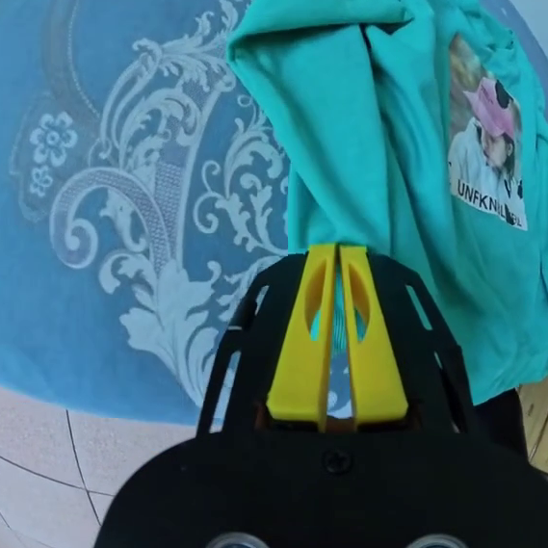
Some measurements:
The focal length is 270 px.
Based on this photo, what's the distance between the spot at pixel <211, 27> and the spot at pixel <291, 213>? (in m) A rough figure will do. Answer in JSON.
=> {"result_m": 0.28}
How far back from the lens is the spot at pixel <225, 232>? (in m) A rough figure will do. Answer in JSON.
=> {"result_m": 0.31}
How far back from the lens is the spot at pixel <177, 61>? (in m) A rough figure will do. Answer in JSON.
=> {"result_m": 0.26}
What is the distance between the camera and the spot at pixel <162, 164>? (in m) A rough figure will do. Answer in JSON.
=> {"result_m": 0.28}
